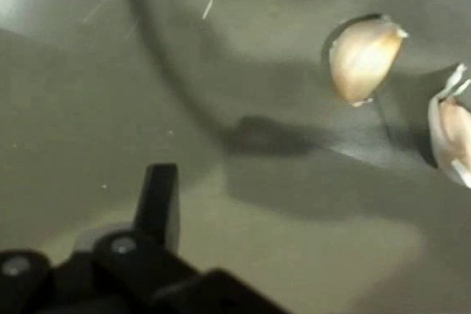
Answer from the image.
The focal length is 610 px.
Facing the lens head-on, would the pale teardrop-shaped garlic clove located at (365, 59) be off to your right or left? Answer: left
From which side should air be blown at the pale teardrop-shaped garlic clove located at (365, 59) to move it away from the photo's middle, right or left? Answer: left
